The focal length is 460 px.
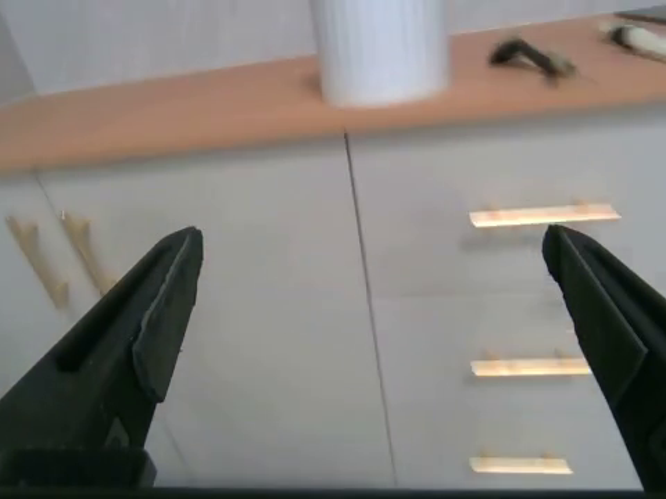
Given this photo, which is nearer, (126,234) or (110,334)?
(110,334)

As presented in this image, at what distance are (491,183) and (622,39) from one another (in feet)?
0.853

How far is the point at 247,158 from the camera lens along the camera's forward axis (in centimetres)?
50.4

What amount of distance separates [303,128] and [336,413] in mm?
475

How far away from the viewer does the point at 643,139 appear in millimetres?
447

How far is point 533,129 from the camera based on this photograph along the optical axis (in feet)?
1.483

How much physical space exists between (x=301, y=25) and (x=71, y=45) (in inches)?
20.65

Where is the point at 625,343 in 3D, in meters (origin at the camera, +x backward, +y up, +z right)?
(-0.089, -0.019, 0.058)

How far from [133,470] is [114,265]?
0.611 m

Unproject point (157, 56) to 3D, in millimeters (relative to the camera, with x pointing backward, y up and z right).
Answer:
(-1010, 429, -388)

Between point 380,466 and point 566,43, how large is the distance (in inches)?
28.81

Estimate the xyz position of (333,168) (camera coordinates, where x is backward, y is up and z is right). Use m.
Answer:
(-0.501, 0.089, 0.001)

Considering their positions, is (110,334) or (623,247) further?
(623,247)

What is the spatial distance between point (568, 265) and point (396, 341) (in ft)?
1.744

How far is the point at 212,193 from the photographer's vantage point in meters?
0.534

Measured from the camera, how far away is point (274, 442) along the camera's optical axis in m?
0.802

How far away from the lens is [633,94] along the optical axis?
412 mm

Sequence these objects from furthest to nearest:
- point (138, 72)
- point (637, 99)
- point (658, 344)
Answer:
point (138, 72)
point (637, 99)
point (658, 344)

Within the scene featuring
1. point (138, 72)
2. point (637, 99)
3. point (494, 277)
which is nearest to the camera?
point (637, 99)

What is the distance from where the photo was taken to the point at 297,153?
0.494m

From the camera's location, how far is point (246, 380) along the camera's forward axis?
0.716 meters

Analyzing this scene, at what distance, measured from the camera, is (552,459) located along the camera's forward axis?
2.405 feet

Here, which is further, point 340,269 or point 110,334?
point 340,269
